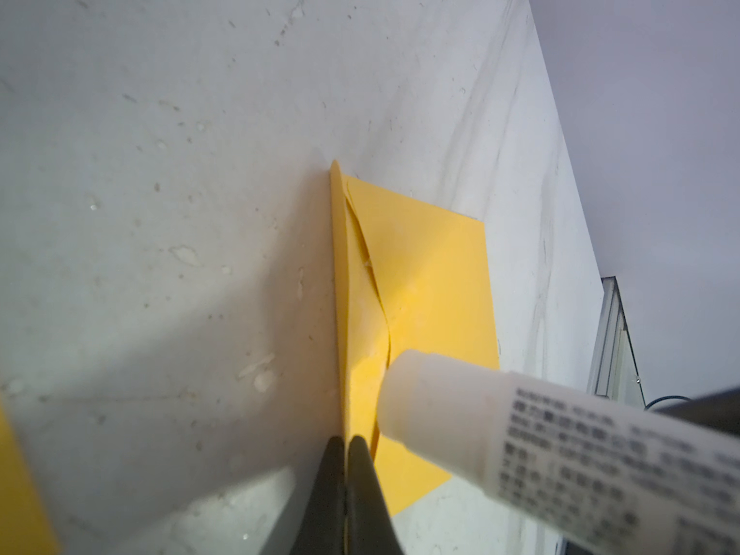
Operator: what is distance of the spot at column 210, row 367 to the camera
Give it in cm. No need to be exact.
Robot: 8
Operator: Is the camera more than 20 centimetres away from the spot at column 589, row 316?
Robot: Yes
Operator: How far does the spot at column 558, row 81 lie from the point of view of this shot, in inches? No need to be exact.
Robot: 16
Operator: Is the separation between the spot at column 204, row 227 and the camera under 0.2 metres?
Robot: Yes
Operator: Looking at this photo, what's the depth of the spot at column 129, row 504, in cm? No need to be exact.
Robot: 6
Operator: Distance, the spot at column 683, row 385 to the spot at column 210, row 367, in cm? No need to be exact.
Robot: 67
